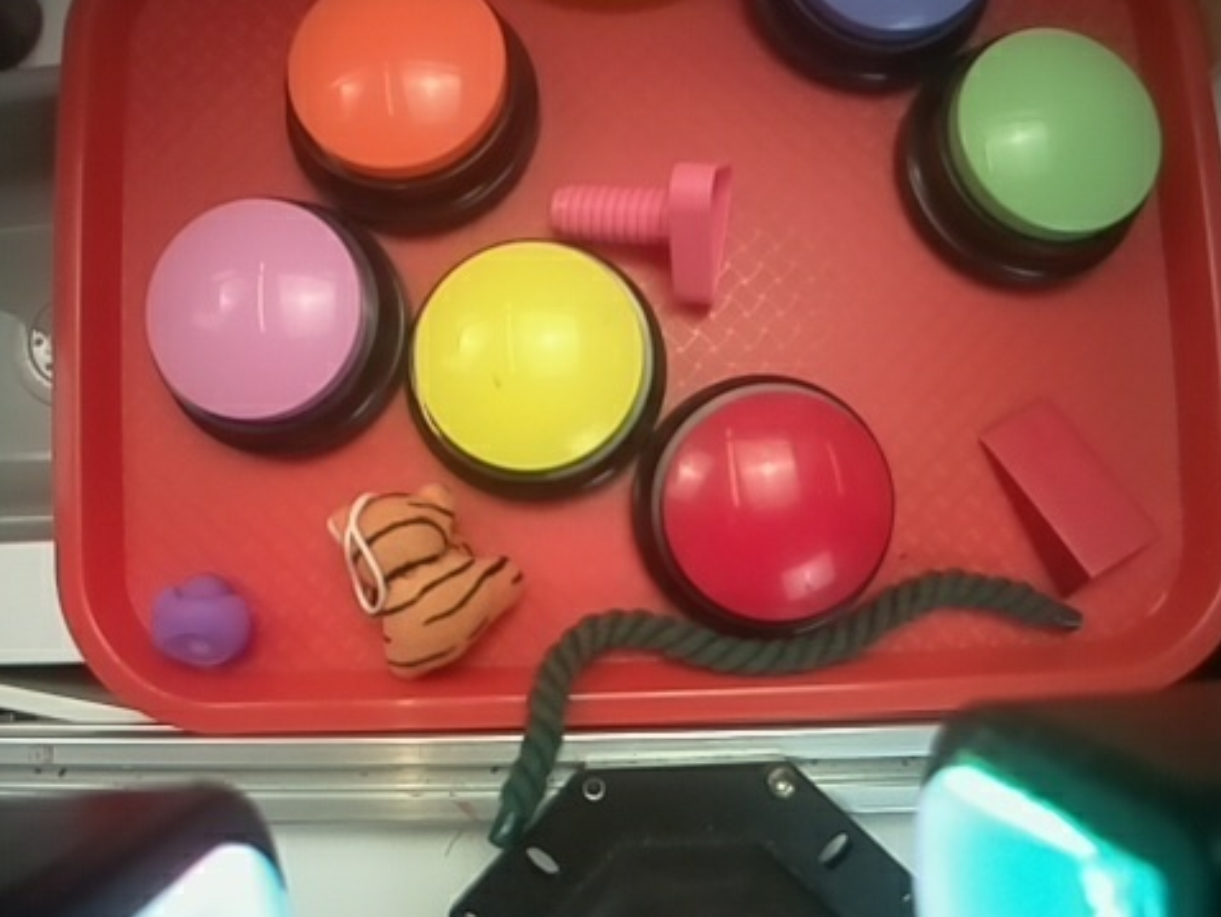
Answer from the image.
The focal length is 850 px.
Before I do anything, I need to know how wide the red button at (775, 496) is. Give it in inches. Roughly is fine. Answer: Maybe 3 in.
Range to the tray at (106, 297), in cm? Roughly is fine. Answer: Maybe 29 cm.
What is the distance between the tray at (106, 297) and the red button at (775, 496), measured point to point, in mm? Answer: ~246 mm
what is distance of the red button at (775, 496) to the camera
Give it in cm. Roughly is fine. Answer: Close to 26 cm.
